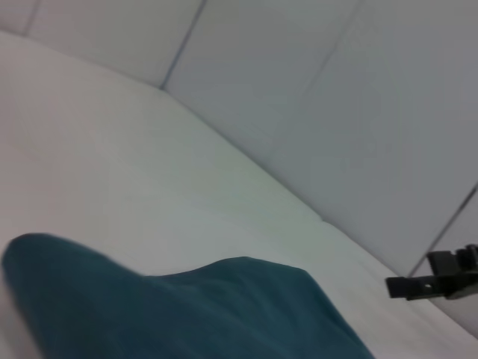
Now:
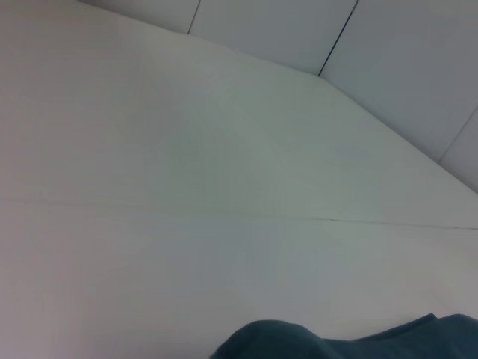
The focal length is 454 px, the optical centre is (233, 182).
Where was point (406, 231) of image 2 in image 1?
[222, 211]
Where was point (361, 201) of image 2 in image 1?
[186, 187]
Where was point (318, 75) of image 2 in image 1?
[160, 88]
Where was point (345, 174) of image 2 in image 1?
[175, 167]
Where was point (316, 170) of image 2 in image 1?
[147, 162]
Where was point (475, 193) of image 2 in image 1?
[288, 189]
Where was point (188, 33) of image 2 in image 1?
[24, 35]
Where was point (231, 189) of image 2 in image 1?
[59, 169]
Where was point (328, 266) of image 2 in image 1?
[148, 231]
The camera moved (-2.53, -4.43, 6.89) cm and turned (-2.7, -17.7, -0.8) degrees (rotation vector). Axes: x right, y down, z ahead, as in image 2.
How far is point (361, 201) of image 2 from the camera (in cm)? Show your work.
In image 1: (186, 187)
Lens distortion: small
Without the rotation = (186, 187) rotated by (2.7, 17.7, 0.8) degrees = (328, 166)
Disparity in y = 166 − 201 = -35 px
Pixels from centre = 166 − 182 = -16 px
Depth = (focal length × move down − pixels from centre × move ahead) / disparity = (454 × (-4.43) − (-16) × 6.89) / (-35) = (-2011.22 − (-110.24)) / (-35) = -1900.98 / (-35) = 54.3 cm
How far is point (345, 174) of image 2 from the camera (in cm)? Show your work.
In image 1: (175, 167)
Lens distortion: small
Without the rotation = (175, 167) rotated by (2.7, 17.7, 0.8) degrees = (317, 145)
Disparity in y = 145 − 174 = -29 px
Pixels from centre = 145 − 182 = -37 px
Depth = (focal length × move down − pixels from centre × move ahead) / disparity = (454 × (-4.43) − (-37) × 6.89) / (-29) = (-2011.22 − (-254.93)) / (-29) = -1756.29 / (-29) = 60.6 cm
